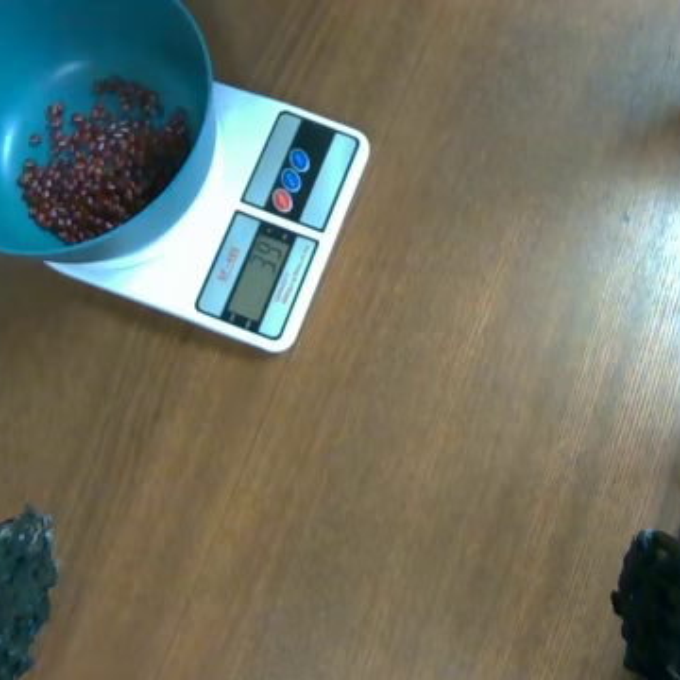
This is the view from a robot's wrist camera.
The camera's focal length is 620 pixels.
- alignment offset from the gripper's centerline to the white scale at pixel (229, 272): left: 72 millimetres, then down: 55 millimetres
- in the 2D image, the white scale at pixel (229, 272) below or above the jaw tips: above
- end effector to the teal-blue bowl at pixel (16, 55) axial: 327 millimetres
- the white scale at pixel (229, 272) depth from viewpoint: 374 millimetres
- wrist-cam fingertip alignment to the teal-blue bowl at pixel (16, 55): left: 197 millimetres, then up: 66 millimetres
